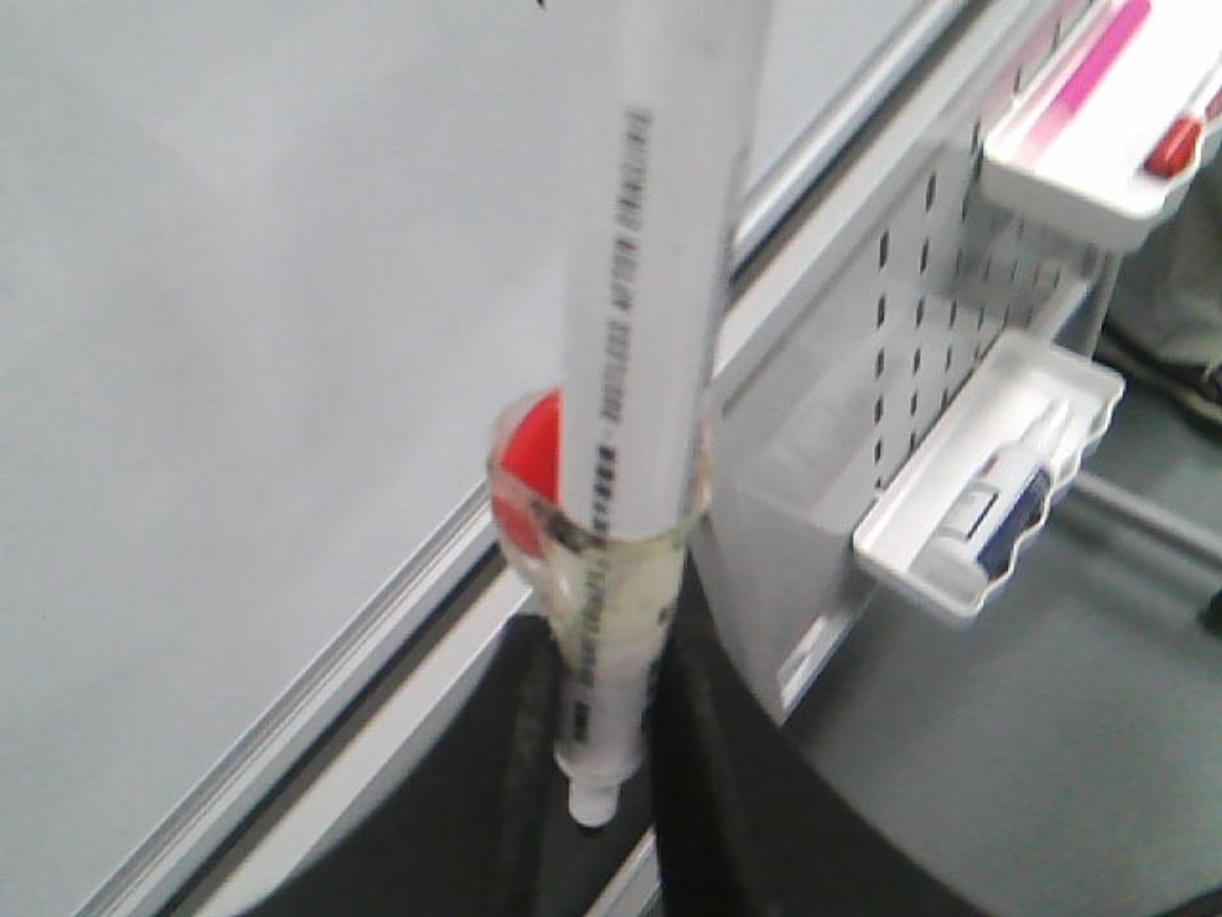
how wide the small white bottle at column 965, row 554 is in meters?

0.046

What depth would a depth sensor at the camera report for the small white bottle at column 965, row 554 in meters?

0.563

